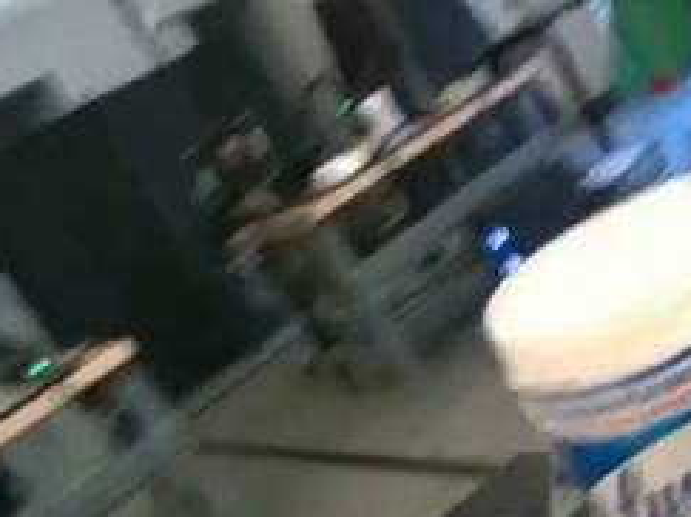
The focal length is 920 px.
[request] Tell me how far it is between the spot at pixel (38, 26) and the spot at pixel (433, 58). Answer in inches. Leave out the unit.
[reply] 72.4
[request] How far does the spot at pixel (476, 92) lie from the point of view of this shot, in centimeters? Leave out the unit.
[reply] 437.7
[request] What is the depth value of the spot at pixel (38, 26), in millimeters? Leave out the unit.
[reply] 4814
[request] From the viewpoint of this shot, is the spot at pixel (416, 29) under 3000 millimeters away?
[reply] No.
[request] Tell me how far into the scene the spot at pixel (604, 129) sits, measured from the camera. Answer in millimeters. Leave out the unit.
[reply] 5247
